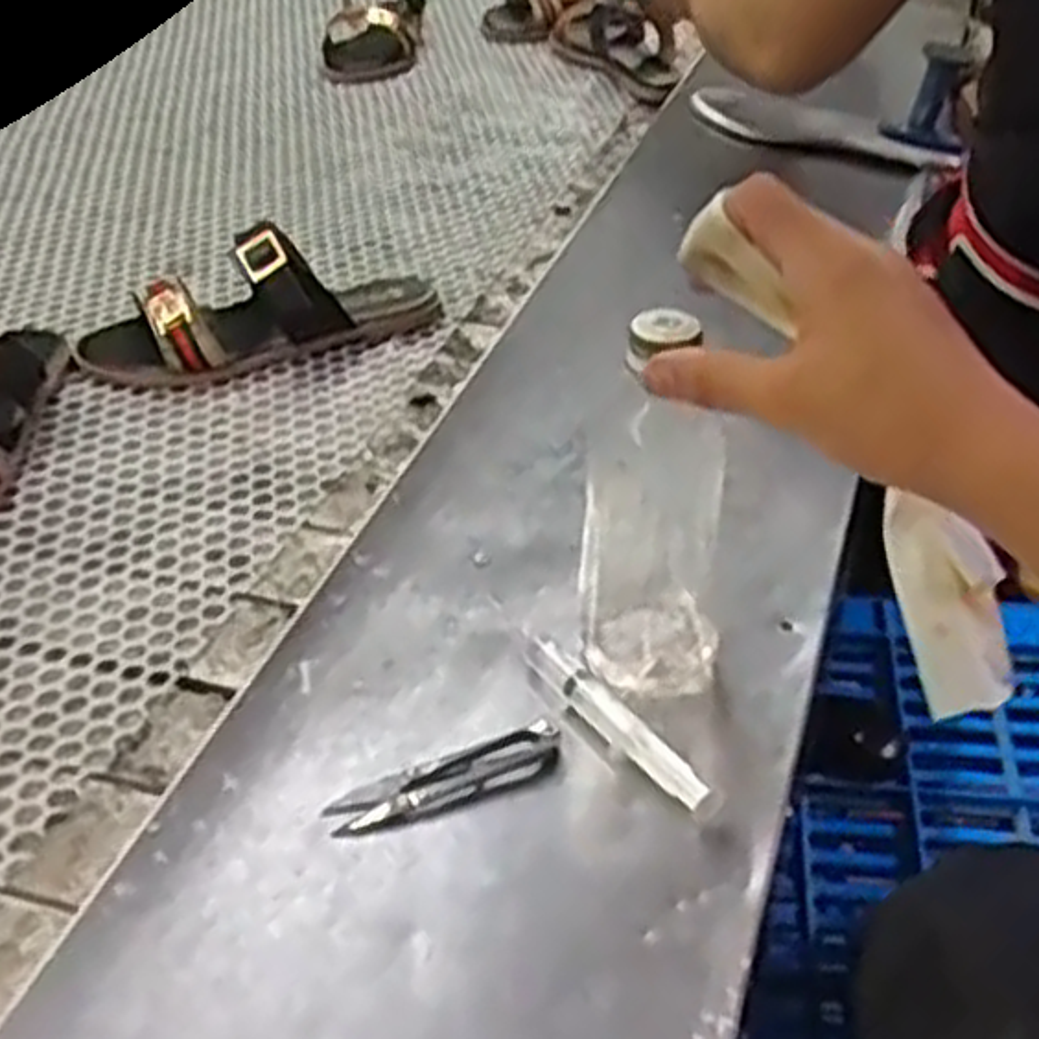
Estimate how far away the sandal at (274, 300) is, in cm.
86.1
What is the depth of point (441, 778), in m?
0.538
